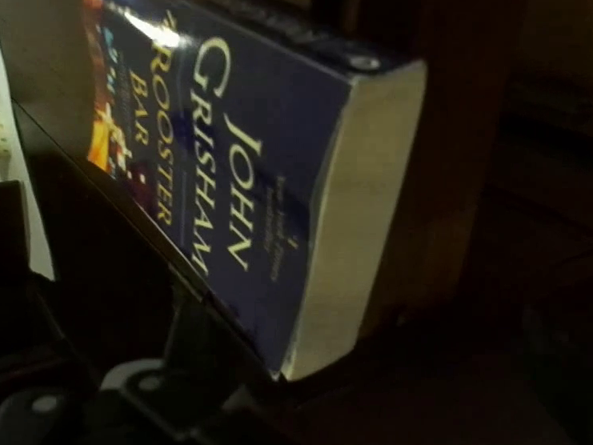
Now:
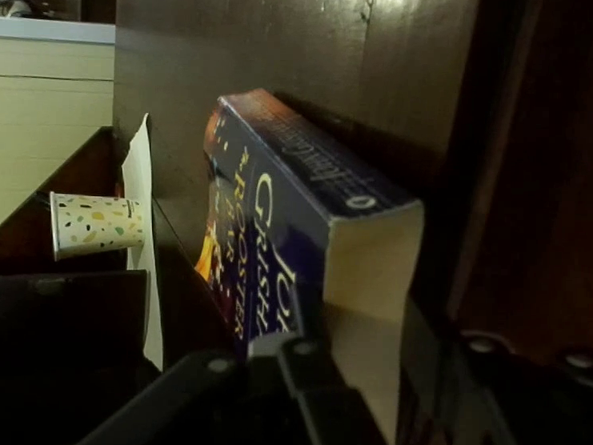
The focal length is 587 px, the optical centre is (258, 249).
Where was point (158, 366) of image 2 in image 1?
[50, 277]
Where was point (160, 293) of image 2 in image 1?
[39, 203]
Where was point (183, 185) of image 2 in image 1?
[48, 78]
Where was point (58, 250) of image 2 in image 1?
out of view
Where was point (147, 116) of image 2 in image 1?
out of view
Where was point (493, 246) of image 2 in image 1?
hidden
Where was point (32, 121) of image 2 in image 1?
out of view
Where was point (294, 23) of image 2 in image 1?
out of view
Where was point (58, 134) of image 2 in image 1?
out of view
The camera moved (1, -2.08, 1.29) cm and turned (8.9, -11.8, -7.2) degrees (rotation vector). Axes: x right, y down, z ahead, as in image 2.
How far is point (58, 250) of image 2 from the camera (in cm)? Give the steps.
Match in image 1: out of view, so can't triangulate
Depth by eye ≈ 71.0 cm
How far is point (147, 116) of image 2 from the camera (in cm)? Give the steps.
Match in image 1: out of view, so can't triangulate
Depth by eye ≈ 70.0 cm
